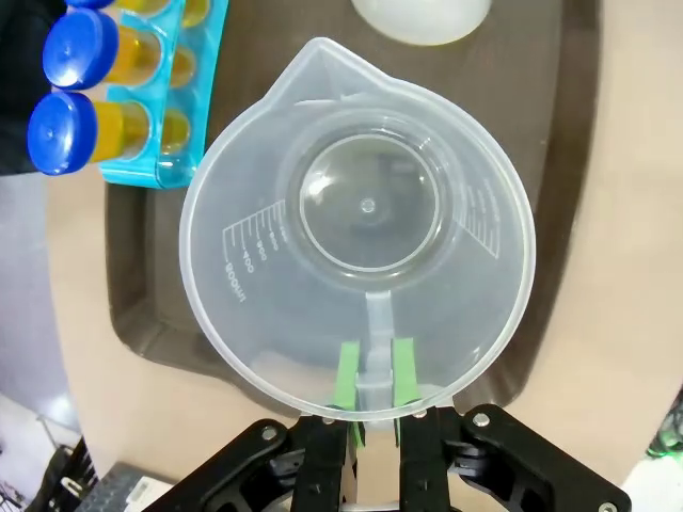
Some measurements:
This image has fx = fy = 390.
Okay, the surface at (337, 26) versus the surface at (37, 341): which one's closer to the camera?
=> surface at (337, 26)
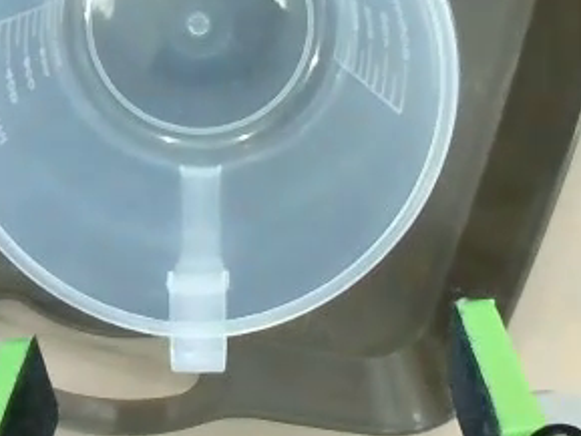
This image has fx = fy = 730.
Okay, the surface at (171, 47) versus the surface at (537, 352): which one's closer to the camera?
=> surface at (171, 47)
